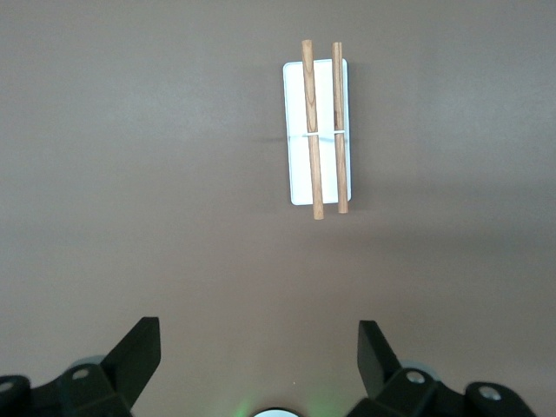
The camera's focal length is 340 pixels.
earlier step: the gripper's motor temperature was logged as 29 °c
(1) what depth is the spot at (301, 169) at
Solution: Somewhere near 578 mm.
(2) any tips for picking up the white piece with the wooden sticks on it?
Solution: grip across its narrow width, gently
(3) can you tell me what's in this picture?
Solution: a white rounded rectangular piece with two wooden sticks across it sits on a plain greyish-brown surface, with black gripper fingers at the bottom edge.
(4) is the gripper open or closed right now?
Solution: it's open
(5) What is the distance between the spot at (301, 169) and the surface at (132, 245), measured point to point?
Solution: About 349 mm, straight-line.
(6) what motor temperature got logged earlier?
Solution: the motor temperature was logged as 29 °c.
